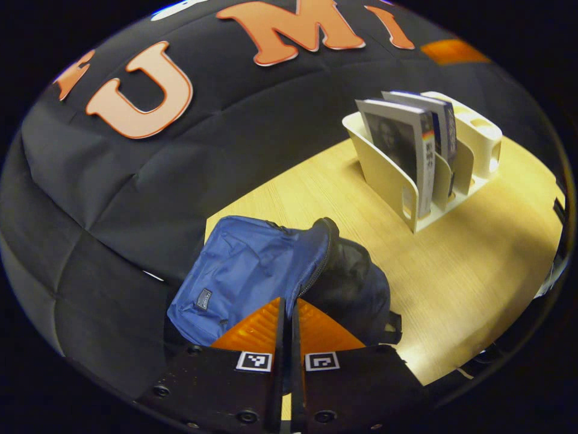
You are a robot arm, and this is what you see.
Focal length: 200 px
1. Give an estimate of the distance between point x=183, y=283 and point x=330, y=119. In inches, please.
roughly 26.2 in
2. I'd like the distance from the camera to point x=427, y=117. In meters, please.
roughly 0.196 m
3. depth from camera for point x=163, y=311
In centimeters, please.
roughly 53.0 cm
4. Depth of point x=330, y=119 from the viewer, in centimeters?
roughly 54.2 cm
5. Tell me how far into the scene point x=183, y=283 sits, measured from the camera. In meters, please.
roughly 0.345 m
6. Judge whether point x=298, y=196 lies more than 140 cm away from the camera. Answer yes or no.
no
